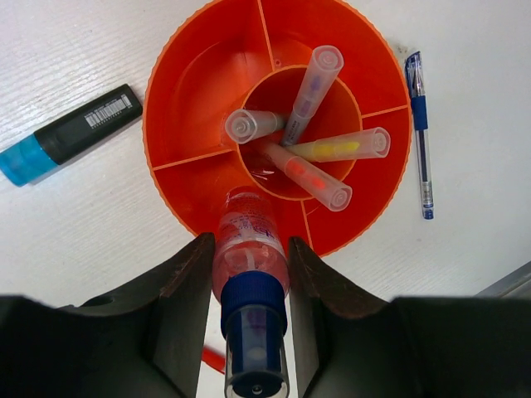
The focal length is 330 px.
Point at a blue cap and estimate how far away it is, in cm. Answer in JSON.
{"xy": [27, 160], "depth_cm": 22.0}
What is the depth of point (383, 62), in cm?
18.0
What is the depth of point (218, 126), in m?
0.24
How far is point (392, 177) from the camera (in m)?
0.20
